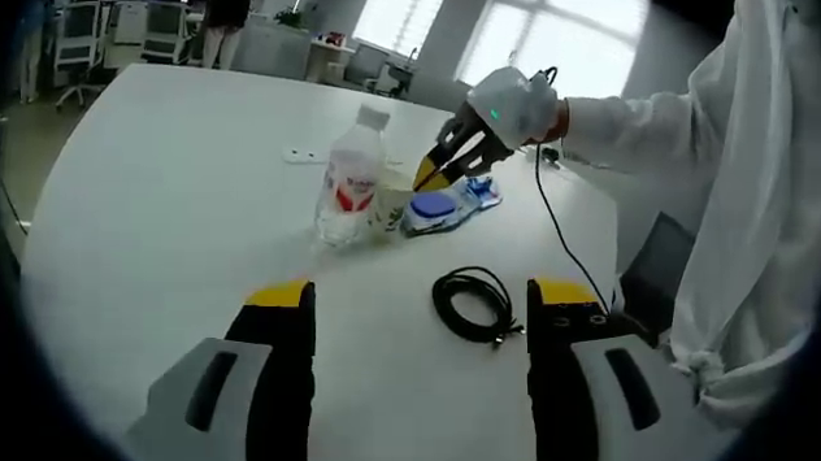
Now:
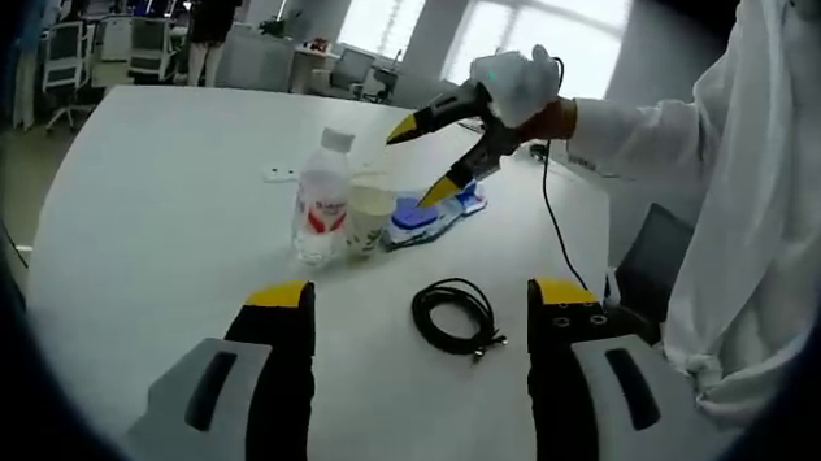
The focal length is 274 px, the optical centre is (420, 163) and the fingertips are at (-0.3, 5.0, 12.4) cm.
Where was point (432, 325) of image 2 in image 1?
[453, 311]
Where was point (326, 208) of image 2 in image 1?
[357, 185]
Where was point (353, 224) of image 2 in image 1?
[379, 203]
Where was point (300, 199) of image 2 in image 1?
[329, 176]
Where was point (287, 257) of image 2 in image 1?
[308, 239]
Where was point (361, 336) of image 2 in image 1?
[381, 319]
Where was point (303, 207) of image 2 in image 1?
[332, 184]
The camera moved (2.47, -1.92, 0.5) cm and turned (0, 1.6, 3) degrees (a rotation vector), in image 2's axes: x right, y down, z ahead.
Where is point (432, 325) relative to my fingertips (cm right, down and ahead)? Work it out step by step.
In image 1: (453, 311)
Lens distortion: too large to triangulate
Estimated depth ≈ 27.4 cm
Right of the camera ≈ 1.3 cm
Down from the camera ≈ 18.6 cm
Offset = (right, down, depth) − fingertips = (1.3, 18.6, 27.4) − (-0.3, 5.0, 12.4) = (1.6, 13.6, 15.0) cm
If I closed now, would that point be between the fingertips? no
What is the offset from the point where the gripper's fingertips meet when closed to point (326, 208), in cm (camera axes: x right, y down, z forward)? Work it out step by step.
In image 1: (357, 185)
Lens distortion: too large to triangulate
Estimated depth ≈ 26.9 cm
Right of the camera ≈ -9.7 cm
Down from the camera ≈ 4.6 cm
Offset = (right, down, depth) − fingertips = (-9.7, 4.6, 26.9) − (-0.3, 5.0, 12.4) = (-9.4, -0.4, 14.5) cm
If I closed now, would that point be between the fingertips? no
